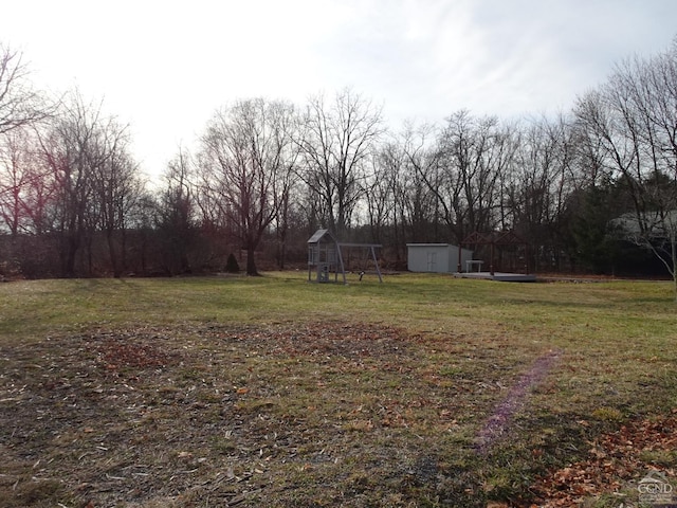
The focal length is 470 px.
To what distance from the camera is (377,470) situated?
3.21m

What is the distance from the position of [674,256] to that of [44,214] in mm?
29919

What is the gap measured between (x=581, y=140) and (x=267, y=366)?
3066cm

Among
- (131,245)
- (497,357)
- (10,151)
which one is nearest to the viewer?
(497,357)

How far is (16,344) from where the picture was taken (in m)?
6.88

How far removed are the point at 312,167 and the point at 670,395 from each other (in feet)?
116

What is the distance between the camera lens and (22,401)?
4.60 metres

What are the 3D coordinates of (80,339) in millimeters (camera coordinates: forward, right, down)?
(7418, -4062, 1343)

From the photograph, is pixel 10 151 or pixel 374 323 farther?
pixel 10 151

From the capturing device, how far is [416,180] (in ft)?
141

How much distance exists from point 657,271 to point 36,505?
112 ft

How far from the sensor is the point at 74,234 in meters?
27.4

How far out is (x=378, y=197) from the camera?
45.0 metres

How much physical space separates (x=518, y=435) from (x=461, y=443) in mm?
537

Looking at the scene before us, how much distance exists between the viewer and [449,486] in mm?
3043

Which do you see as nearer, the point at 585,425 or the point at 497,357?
the point at 585,425

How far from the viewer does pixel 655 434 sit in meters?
4.00

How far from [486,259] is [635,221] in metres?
11.9

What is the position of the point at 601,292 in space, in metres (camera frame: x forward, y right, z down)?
(18.97, 10.60, 1.56)

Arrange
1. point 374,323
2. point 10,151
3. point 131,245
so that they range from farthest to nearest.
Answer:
point 131,245 → point 10,151 → point 374,323

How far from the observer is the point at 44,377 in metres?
5.37

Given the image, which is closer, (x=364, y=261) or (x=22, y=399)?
(x=22, y=399)

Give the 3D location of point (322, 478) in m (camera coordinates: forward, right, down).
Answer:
(3.09, -0.11, 1.48)
